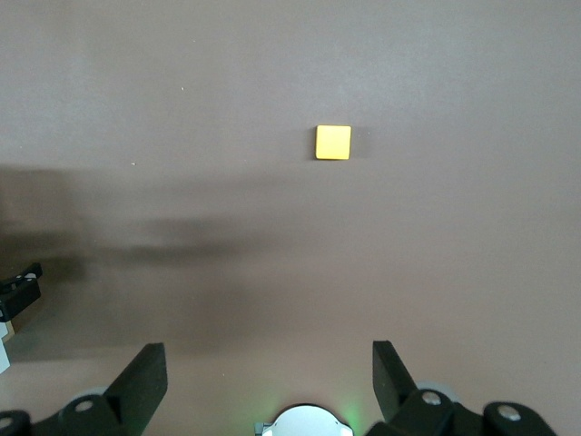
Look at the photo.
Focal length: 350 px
Tell me the distance from the viewpoint to the block at column 333, row 142. In millimeters, please. Format: JSON
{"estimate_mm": 541}
Report the horizontal and vertical correction that brings the gripper in line with the block at column 333, row 142. In millimeters, please. Format: JSON Use signs: + is right and down.
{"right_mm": 77, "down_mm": -134}
